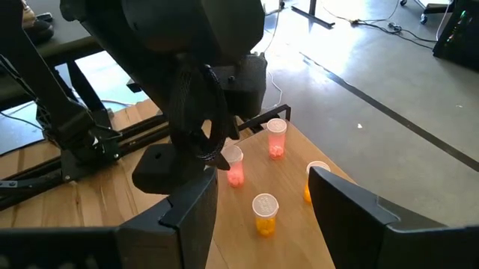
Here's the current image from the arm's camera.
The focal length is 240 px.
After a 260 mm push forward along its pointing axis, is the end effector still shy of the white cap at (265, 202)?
no
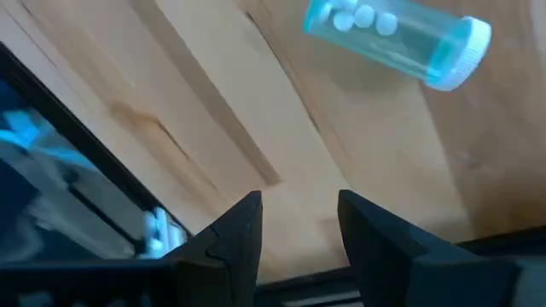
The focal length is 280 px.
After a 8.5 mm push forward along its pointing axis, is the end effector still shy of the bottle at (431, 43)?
yes
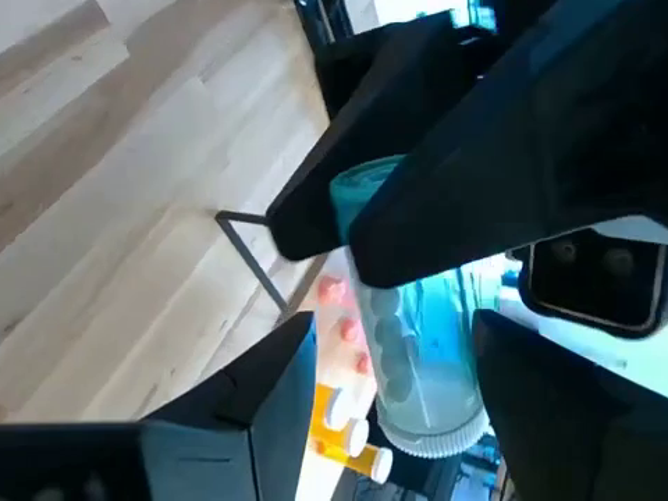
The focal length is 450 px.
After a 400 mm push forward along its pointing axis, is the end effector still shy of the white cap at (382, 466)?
no
